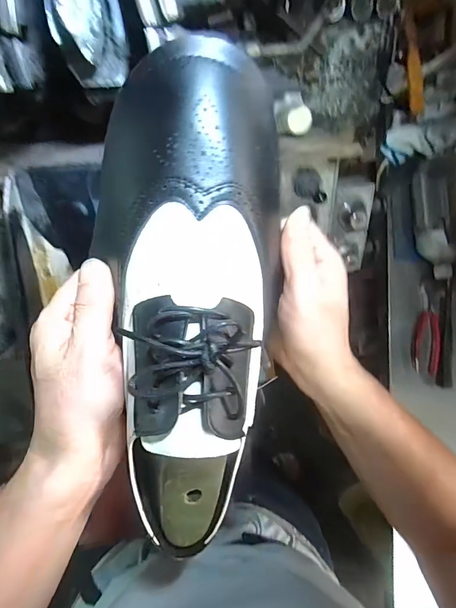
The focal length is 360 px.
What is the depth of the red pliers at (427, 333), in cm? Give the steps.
Opposite edges: (426, 283), (425, 381)
True size parallel to the image plane ≈ 19.0 cm
Apparent size = √((426 − 425)² + (381 − 283)²) = 98 px
Depth = focal length × true size ÷ apparent size = 360 × 19.0 ÷ 98 = 69.8 cm
